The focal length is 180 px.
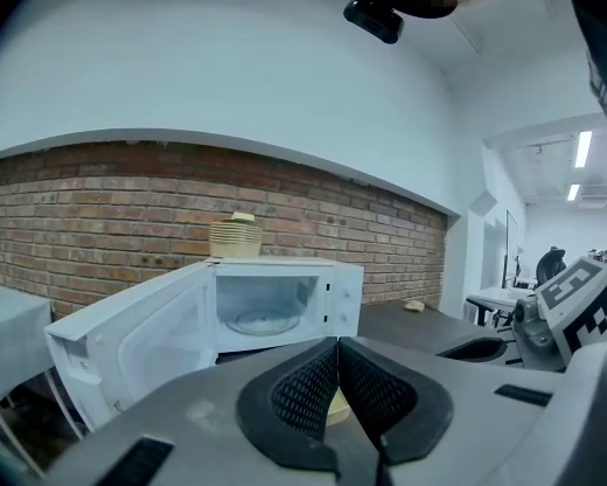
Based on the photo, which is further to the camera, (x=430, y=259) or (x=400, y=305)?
(x=430, y=259)

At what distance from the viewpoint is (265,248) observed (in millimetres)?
735

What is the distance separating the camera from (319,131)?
2.173 ft

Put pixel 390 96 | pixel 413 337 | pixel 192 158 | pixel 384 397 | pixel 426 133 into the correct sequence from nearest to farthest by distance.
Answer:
1. pixel 384 397
2. pixel 413 337
3. pixel 192 158
4. pixel 390 96
5. pixel 426 133

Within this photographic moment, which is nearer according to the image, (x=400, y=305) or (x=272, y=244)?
(x=272, y=244)

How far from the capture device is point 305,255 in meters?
0.79

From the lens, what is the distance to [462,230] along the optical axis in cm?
105.4

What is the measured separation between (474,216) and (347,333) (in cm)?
149.3

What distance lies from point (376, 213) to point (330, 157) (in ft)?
1.40

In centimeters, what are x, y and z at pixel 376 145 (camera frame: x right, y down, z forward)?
(34.4, -48.9, 76.0)

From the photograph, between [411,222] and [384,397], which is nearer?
[384,397]

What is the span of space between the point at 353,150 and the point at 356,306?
0.65 metres

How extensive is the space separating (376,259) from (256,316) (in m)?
0.69

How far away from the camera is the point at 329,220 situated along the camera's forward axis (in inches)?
32.61

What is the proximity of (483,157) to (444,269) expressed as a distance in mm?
1012

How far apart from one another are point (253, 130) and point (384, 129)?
0.66m

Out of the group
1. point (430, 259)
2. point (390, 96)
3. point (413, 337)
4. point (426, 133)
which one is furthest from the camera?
point (430, 259)

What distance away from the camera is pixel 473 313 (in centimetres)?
96.1

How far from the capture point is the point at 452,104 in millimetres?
1091

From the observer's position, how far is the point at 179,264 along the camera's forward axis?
62.5cm

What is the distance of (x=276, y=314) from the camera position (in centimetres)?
60.1

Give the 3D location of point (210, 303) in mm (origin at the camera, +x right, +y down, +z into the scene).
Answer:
(-213, 133, 374)

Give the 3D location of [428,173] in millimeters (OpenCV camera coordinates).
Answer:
(777, -457, 904)
